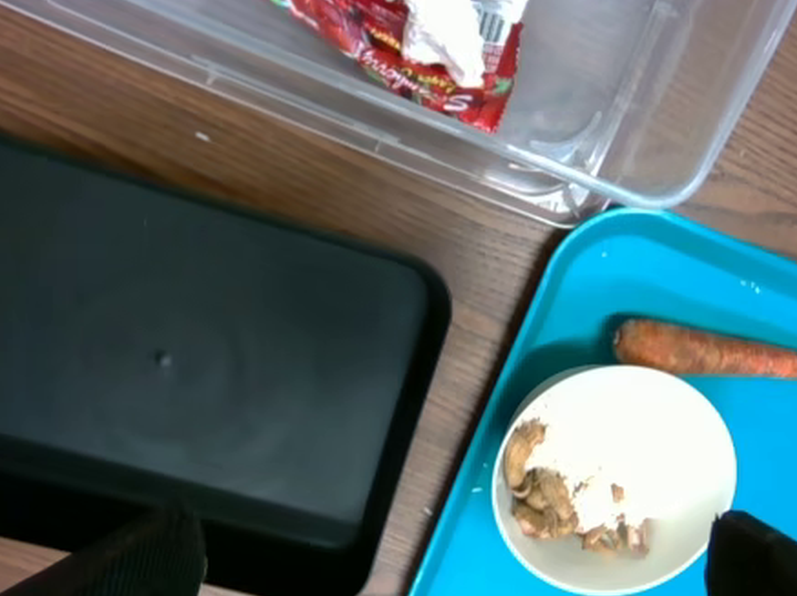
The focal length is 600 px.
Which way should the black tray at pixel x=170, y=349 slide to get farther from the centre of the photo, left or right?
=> Left
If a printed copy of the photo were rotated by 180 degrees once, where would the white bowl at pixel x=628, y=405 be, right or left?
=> Left
